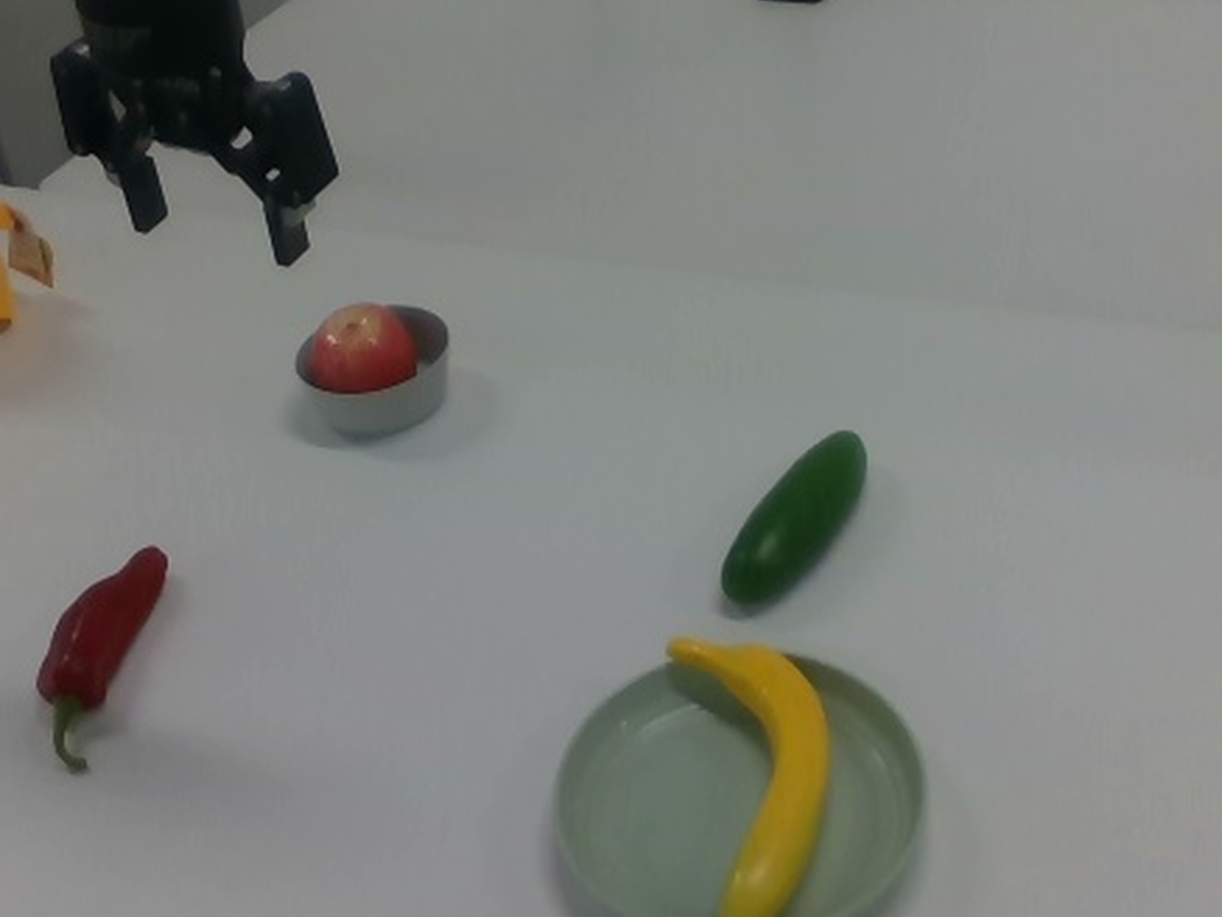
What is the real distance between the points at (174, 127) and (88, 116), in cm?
6.0
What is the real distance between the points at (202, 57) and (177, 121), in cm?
4.3
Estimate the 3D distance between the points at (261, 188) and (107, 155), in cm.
9.7
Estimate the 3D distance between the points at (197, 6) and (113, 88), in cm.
8.8
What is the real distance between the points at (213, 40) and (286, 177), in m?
0.074
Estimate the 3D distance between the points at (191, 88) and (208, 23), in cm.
4.1
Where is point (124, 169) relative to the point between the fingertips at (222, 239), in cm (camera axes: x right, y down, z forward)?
-4.8, -3.5, -1.4
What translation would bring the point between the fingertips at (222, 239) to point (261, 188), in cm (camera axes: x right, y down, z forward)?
3.1, -2.1, -5.7
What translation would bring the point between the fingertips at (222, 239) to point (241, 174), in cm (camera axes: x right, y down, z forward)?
2.1, -2.8, -5.9
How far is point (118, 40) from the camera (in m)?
0.786
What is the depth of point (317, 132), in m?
0.828
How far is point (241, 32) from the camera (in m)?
0.821
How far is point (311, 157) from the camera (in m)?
0.838
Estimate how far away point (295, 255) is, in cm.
86.5
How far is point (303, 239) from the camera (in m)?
0.866
